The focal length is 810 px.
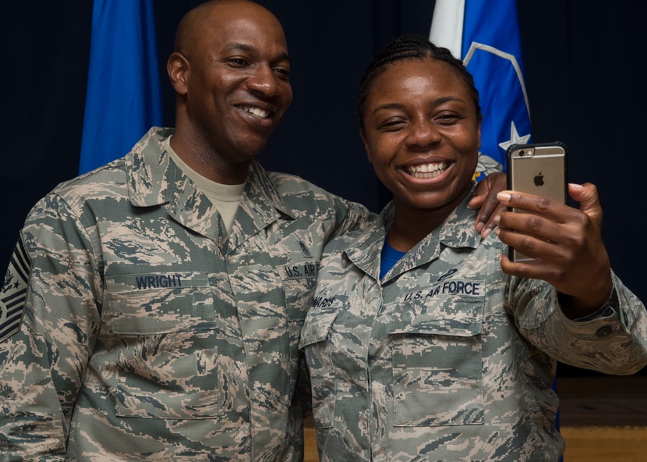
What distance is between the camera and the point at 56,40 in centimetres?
322

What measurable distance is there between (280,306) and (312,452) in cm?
88

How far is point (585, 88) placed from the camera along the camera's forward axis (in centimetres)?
327

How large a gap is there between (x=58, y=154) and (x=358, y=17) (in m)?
1.31

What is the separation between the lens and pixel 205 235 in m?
1.52

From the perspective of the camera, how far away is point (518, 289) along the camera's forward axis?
1.23 metres

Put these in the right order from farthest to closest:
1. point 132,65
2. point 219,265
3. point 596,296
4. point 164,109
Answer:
point 164,109
point 132,65
point 219,265
point 596,296

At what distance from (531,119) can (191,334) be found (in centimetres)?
213

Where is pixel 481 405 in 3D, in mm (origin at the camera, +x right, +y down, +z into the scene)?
(245, 270, 1262)

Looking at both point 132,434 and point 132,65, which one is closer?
point 132,434

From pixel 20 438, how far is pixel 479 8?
5.17ft

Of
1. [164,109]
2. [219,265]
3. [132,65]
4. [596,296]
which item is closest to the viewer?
[596,296]

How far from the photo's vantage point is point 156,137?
5.40ft

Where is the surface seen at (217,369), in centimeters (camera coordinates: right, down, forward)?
(-19, 25, 145)

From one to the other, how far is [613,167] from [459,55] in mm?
1340

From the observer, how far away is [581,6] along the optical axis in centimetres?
325

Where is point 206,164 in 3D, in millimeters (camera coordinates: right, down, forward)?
(-235, -134, 1636)

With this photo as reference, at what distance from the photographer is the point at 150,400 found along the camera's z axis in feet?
4.70

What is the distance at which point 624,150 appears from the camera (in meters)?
3.25

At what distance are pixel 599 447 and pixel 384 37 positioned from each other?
1.72 meters

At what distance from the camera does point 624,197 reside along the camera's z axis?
3.25 metres

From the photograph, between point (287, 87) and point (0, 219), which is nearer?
point (287, 87)

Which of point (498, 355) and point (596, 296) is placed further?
point (498, 355)
